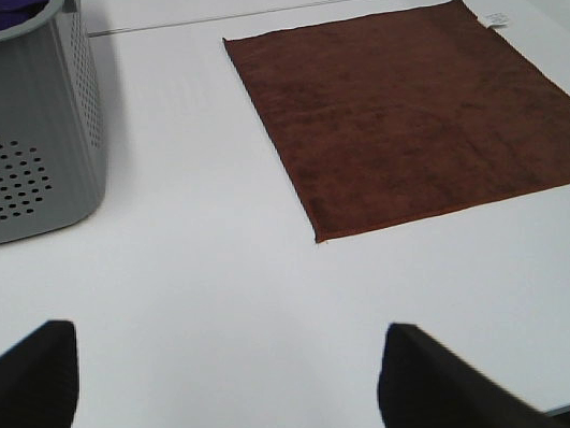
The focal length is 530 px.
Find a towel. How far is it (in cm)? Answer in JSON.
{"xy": [405, 116], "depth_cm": 56.5}
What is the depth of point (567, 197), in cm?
48.7
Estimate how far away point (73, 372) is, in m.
0.12
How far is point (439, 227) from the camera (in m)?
0.47
